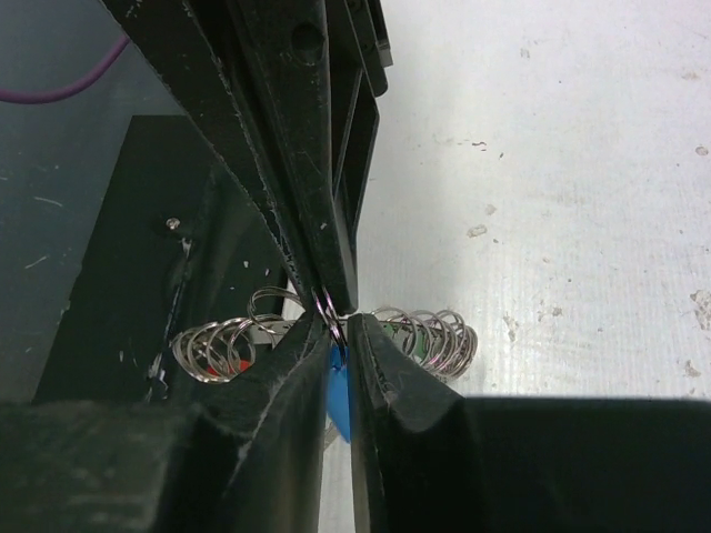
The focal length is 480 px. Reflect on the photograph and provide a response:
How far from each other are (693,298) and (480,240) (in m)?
0.114

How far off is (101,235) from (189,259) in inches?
2.61

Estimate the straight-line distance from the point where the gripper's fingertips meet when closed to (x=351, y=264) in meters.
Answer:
0.019

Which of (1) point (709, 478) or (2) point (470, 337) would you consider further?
(2) point (470, 337)

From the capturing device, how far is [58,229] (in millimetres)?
317

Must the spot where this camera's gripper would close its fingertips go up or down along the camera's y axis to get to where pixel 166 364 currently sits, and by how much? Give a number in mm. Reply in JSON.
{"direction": "down", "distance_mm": 38}

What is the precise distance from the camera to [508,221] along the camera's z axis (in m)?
0.285

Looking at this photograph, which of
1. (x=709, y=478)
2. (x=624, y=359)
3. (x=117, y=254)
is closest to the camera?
(x=709, y=478)

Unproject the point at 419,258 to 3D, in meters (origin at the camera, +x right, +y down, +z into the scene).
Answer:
(0.037, -0.005, 0.282)

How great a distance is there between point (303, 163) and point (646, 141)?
0.260 meters

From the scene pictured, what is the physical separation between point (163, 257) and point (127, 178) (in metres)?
0.071

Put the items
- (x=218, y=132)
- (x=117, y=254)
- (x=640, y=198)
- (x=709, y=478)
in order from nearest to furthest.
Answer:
1. (x=709, y=478)
2. (x=218, y=132)
3. (x=640, y=198)
4. (x=117, y=254)

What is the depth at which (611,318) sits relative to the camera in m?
0.257

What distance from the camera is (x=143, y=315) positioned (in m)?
0.285

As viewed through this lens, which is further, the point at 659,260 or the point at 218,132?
the point at 659,260

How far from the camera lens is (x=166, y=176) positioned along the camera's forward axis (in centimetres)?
32.3

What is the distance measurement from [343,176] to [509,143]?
0.180 m

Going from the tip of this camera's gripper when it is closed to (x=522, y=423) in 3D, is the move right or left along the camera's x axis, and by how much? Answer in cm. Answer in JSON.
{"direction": "right", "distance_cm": 1.7}

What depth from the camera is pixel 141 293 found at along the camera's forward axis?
29.1cm

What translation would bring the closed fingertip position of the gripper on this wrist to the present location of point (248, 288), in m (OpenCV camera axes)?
(-0.058, -0.005, 0.137)

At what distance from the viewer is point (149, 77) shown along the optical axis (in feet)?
1.191

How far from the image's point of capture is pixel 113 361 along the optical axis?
27.6 cm

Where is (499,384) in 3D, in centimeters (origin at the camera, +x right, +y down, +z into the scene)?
(7.4, 6.1, 25.0)

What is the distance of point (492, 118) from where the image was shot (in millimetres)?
315

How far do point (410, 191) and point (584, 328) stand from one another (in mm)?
126

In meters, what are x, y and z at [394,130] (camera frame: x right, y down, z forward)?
(0.026, -0.090, 0.320)

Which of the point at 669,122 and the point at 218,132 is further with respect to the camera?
the point at 669,122
